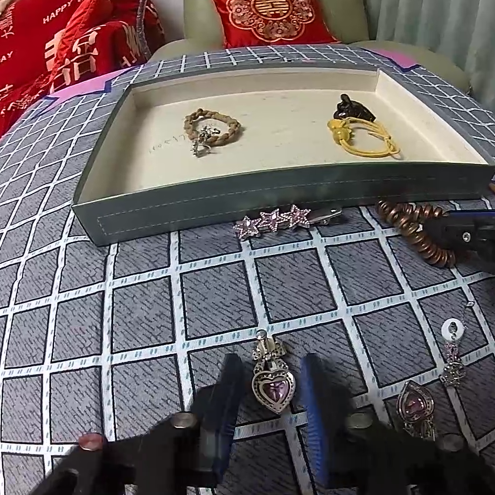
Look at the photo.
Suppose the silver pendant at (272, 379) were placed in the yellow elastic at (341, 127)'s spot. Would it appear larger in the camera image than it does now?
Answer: no
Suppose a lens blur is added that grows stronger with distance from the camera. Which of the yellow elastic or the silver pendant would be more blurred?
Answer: the yellow elastic
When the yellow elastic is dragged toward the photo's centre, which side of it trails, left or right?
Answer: right
